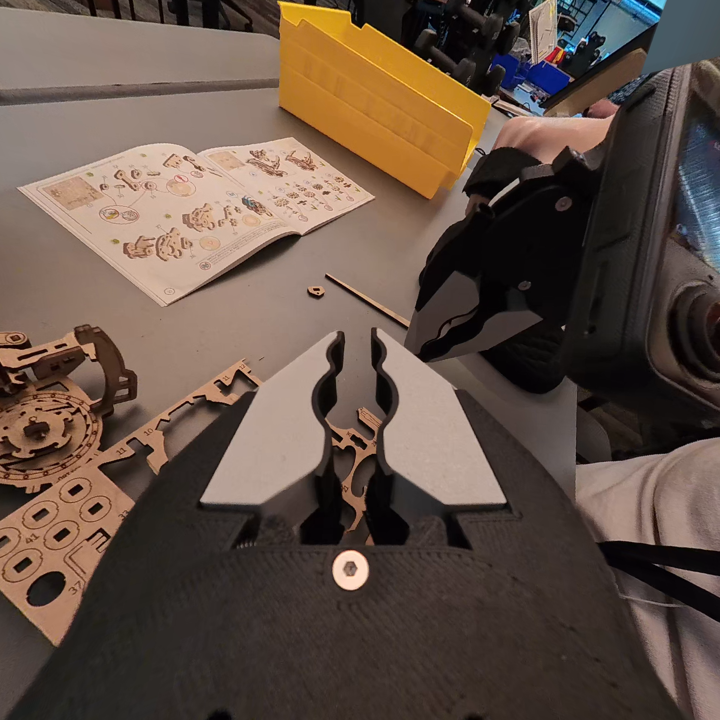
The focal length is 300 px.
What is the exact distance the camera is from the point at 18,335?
142 millimetres

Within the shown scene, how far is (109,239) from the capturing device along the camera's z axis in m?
0.22

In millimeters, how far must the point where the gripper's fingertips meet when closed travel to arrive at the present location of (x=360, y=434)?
87

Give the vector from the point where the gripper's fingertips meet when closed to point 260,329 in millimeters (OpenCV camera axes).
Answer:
(-75, -9, 74)

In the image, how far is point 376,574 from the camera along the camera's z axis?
0.163ft

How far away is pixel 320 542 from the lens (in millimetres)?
162

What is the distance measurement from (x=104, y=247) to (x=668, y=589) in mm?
443

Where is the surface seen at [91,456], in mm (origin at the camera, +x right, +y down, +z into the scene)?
(-126, 45, 141)

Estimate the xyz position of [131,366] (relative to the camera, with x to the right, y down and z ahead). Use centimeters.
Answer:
(-13.6, 0.4, 18.0)

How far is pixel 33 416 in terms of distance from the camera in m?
0.13

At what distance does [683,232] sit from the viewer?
0.08 m

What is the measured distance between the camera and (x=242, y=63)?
0.49 metres

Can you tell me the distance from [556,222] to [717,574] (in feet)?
0.77

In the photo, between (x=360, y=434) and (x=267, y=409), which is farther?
(x=360, y=434)

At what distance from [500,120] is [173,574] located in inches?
59.04

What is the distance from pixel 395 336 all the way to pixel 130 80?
0.42m

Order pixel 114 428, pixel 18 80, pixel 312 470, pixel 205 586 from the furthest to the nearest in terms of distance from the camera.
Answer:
pixel 18 80 → pixel 114 428 → pixel 312 470 → pixel 205 586

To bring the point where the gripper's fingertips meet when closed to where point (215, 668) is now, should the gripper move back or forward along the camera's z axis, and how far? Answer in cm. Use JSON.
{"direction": "back", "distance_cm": 11.2}

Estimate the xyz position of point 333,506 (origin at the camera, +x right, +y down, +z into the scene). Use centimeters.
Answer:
(-1.5, 8.4, 17.4)

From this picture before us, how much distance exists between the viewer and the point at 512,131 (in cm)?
16.9

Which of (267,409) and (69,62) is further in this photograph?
(69,62)

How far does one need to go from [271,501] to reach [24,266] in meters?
0.24

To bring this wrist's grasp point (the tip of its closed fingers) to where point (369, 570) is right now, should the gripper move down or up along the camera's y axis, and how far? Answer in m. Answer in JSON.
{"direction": "down", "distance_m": 0.050}

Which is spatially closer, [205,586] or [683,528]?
[205,586]

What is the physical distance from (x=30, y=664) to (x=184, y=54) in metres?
0.65

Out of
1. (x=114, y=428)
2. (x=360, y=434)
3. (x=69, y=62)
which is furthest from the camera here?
(x=69, y=62)

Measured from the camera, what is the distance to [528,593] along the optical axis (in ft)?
0.15
